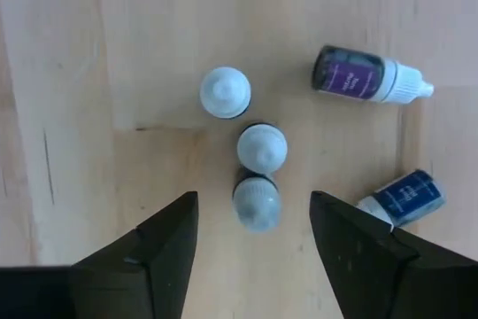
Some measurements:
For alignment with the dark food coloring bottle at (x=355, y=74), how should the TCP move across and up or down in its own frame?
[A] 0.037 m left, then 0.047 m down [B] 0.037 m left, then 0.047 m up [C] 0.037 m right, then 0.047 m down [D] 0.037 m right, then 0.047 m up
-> [D]
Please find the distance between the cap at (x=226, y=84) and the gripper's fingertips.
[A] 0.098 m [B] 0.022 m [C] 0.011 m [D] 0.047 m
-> [D]
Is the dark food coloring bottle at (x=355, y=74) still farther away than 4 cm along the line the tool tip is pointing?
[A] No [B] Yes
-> [A]
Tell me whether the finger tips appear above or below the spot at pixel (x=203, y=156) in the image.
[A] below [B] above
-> [A]
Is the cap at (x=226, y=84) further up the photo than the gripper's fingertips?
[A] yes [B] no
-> [A]
